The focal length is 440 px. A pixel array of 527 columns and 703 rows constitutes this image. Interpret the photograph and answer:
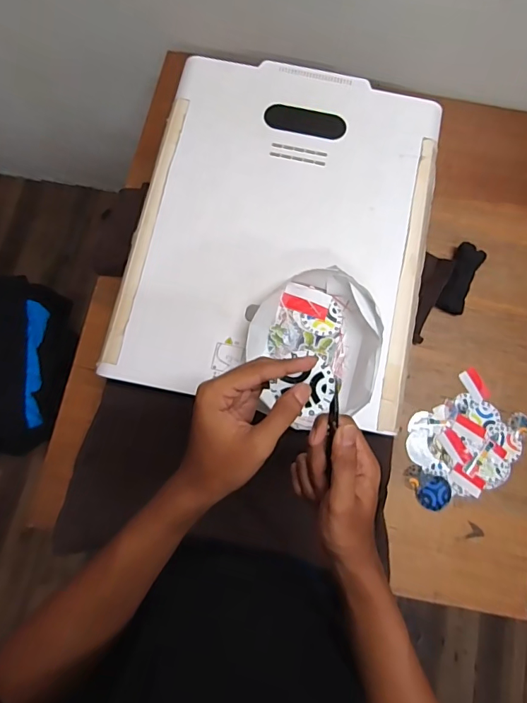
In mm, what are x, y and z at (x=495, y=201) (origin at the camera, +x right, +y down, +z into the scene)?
(437, -284, 800)

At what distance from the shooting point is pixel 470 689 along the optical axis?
1408mm

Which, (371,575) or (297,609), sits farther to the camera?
(297,609)

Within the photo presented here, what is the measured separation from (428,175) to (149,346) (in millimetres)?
467

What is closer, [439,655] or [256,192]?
[256,192]

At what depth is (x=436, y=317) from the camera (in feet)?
2.50

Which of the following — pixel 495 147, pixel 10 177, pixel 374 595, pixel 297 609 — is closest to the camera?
pixel 374 595

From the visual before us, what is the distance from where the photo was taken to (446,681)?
1.41 m

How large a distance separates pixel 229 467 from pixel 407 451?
1.488ft

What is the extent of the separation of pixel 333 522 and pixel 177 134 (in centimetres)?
55.7

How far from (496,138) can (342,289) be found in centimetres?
55.4

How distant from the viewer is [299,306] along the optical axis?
1.932ft

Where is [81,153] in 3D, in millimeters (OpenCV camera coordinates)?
(-709, -774, 1692)

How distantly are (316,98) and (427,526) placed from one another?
0.68m

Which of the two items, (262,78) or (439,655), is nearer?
(262,78)

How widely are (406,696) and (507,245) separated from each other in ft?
2.27

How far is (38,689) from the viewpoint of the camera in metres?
0.37

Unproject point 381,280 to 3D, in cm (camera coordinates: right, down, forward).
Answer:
(16.2, -9.9, 59.7)

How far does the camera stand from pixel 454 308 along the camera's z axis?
759 millimetres

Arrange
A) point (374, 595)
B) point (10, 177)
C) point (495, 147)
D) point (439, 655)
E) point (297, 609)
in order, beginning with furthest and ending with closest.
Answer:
point (10, 177) > point (439, 655) > point (495, 147) > point (297, 609) > point (374, 595)

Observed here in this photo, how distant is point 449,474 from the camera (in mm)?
732

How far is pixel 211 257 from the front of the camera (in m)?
0.60

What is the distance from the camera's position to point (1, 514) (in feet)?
4.80
